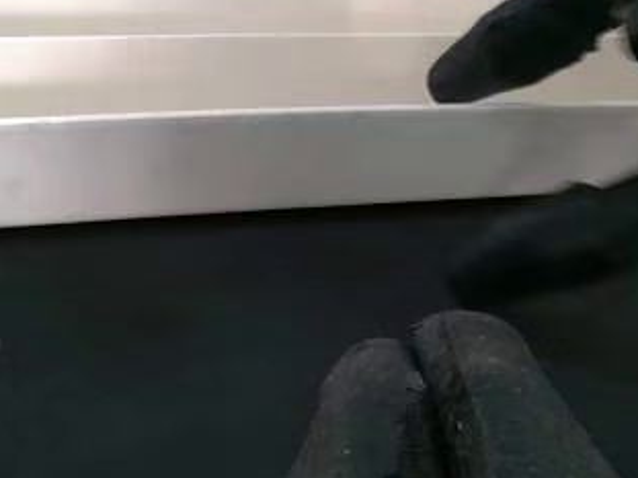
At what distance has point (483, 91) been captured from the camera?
26.6cm

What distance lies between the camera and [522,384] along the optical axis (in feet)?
0.247

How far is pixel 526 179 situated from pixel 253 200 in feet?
0.287

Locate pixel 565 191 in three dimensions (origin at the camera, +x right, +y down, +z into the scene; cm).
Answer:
(6.3, -1.2, 21.3)

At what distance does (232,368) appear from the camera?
0.699 feet

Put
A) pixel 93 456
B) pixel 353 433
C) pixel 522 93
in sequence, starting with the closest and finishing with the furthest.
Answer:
pixel 353 433, pixel 93 456, pixel 522 93

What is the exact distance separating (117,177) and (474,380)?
181mm

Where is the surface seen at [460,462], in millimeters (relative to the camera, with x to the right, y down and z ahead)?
(12, 19, 68)

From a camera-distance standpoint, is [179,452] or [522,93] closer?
[179,452]

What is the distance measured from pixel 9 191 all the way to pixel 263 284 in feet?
0.245

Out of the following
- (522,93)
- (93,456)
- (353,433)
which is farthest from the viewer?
(522,93)

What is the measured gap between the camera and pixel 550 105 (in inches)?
9.79

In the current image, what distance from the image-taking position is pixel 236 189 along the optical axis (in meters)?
0.251

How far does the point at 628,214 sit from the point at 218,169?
11.4cm

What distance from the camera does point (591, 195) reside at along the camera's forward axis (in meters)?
0.204

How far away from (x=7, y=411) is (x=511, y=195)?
0.166 metres

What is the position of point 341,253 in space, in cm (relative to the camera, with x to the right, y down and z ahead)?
(0.7, 0.4, 25.2)

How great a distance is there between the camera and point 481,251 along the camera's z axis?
0.225 meters

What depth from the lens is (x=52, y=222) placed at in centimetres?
24.7

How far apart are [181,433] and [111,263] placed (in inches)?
2.56

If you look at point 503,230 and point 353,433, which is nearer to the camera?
point 353,433

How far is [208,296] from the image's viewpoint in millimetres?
233

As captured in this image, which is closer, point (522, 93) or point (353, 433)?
point (353, 433)
